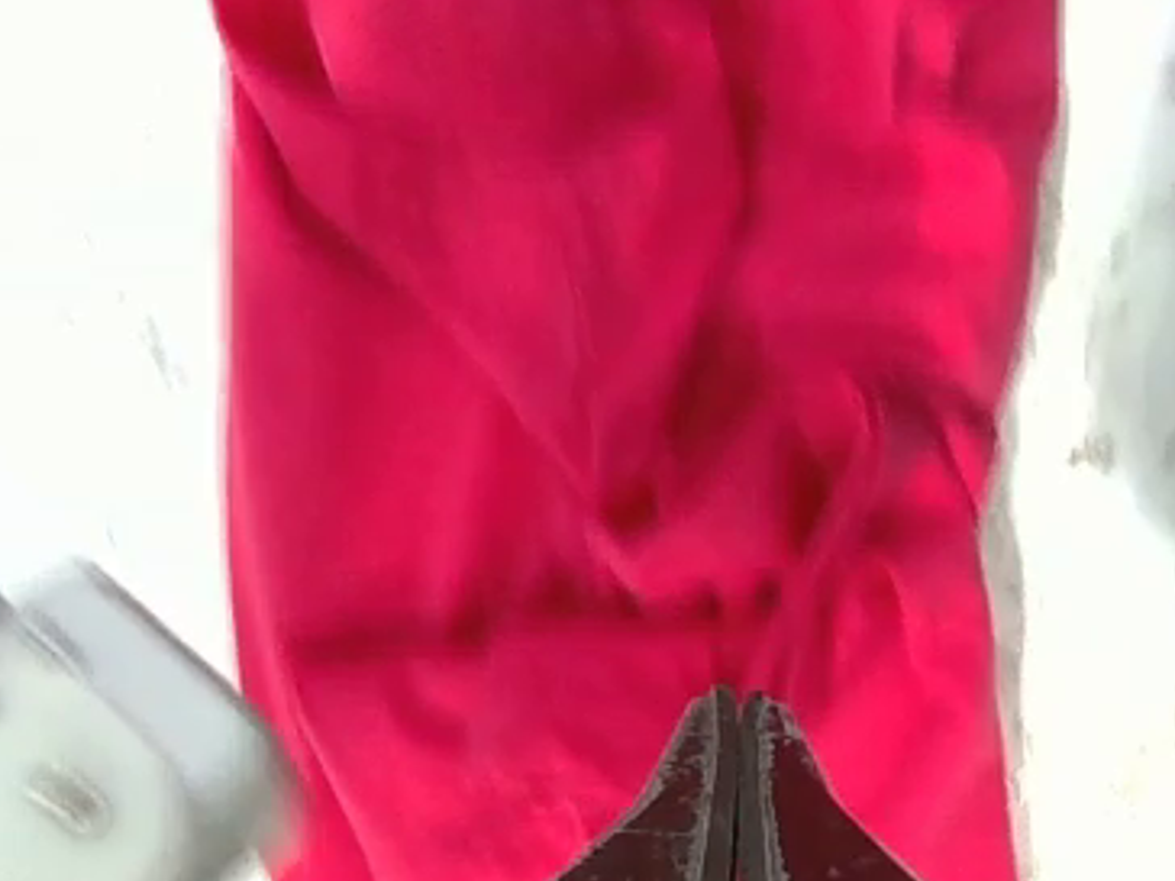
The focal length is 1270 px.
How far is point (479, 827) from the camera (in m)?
0.294
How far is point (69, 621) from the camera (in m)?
0.147
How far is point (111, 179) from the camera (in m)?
0.302
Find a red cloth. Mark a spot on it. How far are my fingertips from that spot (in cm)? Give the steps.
Where the fingertips would meet: at (739, 728), depth: about 14.9 cm
Red cloth: at (643, 82), depth: about 25.9 cm
Ahead = object depth - fingertip depth = 25.9 - 14.9 = 11.0 cm
Right of the fingertips: about -2.1 cm
Down from the fingertips: about -11.8 cm
Total distance = sqrt(ahead^2 + right^2 + down^2) = sqrt(11.0^2 + (-2.1)^2 + (-11.8)^2) = 16.3 cm
